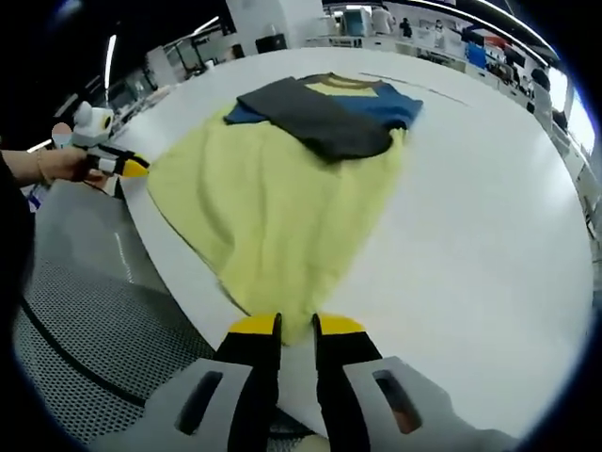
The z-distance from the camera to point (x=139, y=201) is 0.240 meters.
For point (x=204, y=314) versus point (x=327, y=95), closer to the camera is point (x=204, y=314).
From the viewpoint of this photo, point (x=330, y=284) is 0.129 meters away.
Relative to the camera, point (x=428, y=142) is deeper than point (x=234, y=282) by 0.060 meters.
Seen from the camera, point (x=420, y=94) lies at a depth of 0.283 meters.
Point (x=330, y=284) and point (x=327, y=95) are 0.325 meters apart.
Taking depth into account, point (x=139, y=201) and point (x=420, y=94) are 0.554 meters apart.
